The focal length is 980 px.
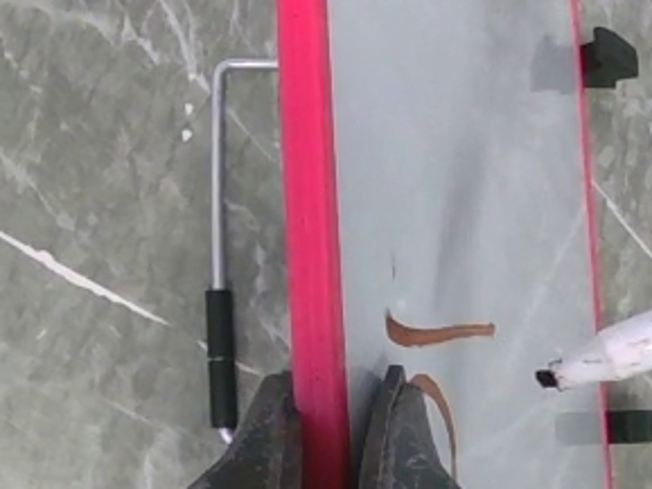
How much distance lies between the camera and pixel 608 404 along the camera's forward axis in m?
0.396

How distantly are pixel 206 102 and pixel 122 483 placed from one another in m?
0.152

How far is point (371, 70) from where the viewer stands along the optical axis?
0.154 metres

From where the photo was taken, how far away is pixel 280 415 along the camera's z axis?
12.2cm

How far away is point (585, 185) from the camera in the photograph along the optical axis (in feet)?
1.289

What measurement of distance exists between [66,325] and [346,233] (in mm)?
265

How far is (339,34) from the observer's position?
0.140 metres

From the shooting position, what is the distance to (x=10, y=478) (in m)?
0.366

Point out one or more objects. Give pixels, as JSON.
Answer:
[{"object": "board", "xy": [456, 77]}]

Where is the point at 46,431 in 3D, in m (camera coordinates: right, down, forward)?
(-0.104, 0.070, 0.370)

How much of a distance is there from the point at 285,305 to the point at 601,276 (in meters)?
0.134

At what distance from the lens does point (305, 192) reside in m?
0.130

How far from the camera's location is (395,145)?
6.44 inches

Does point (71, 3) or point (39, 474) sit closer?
point (39, 474)

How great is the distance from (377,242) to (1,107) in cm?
27.7

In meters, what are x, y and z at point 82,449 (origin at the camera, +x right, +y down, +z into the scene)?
(-0.091, 0.077, 0.370)
